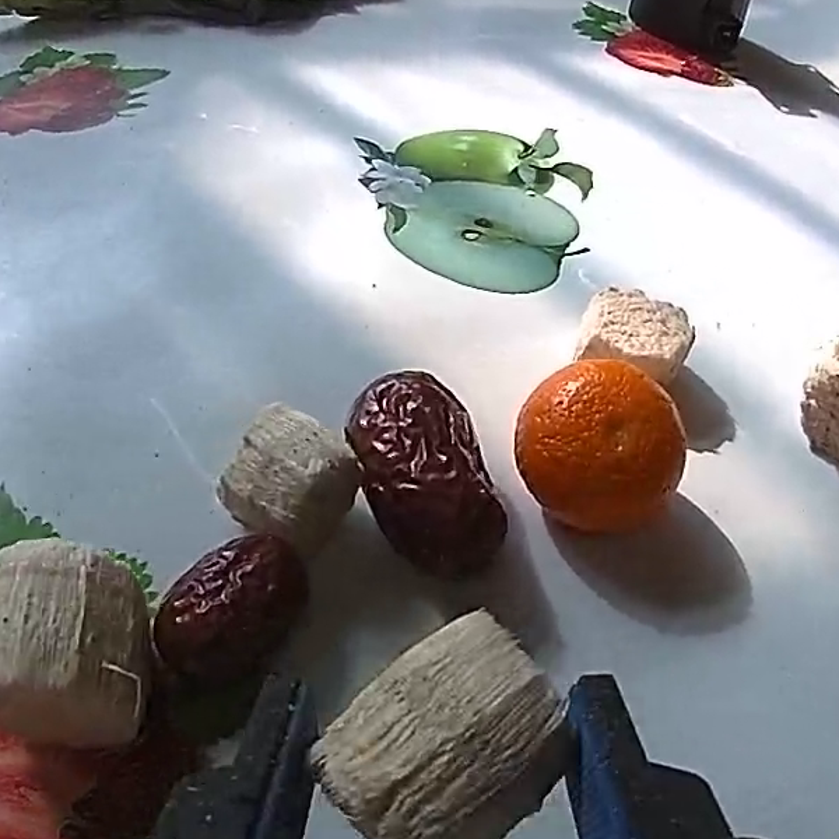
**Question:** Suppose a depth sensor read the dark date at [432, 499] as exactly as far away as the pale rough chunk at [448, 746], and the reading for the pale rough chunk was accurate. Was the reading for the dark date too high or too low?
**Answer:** too low

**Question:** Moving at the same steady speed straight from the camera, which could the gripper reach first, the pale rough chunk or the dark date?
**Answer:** the pale rough chunk

